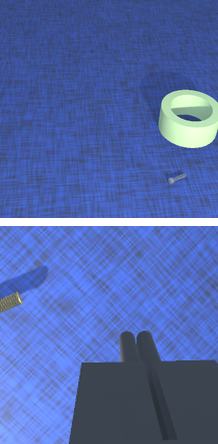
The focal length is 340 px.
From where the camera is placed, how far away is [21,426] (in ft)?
1.359

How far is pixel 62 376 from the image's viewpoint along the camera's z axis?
0.413m

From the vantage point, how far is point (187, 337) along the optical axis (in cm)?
43.0

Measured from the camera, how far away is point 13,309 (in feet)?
1.289
